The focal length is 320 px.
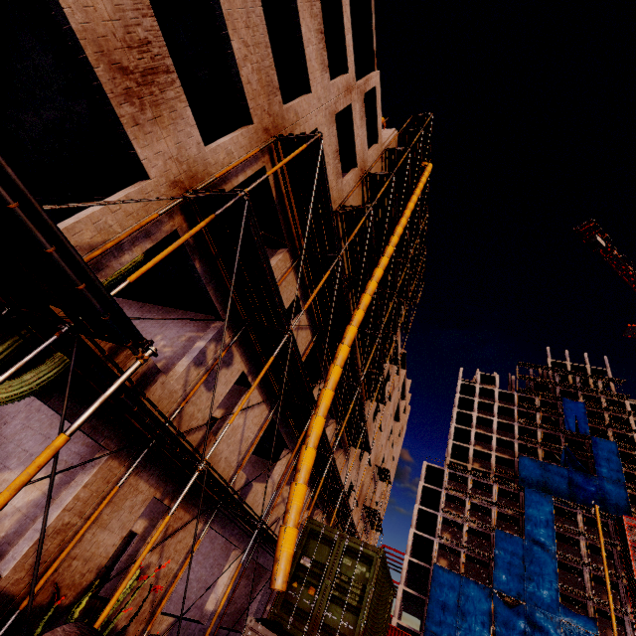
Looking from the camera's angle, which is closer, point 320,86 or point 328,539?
point 328,539

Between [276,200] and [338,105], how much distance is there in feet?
21.0

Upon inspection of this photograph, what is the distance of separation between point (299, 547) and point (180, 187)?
10498 mm

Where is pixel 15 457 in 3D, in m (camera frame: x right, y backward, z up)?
(-7.05, -7.41, -3.26)

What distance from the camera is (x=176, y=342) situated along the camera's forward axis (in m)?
9.45

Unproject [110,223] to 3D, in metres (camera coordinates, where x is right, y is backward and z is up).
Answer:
(-3.84, -5.90, 1.76)

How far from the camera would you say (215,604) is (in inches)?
426

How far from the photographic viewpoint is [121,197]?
601 centimetres

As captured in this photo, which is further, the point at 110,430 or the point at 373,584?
the point at 373,584

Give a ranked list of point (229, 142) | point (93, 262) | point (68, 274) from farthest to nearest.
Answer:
point (229, 142), point (93, 262), point (68, 274)

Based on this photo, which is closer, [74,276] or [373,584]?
[74,276]

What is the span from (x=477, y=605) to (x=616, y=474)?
34989 mm

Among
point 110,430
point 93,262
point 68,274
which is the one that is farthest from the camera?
point 110,430

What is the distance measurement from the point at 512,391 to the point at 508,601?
43963mm

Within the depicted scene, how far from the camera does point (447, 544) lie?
51.7 meters

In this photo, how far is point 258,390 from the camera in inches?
444

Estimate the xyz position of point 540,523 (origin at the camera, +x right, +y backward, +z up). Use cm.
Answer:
(3486, -4991, -3221)

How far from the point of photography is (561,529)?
53500 millimetres

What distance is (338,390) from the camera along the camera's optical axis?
715 inches

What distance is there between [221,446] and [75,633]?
7356 mm

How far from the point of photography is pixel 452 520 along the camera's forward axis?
54031mm

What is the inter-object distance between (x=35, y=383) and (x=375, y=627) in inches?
444

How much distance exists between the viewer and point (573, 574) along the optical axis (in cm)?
4922
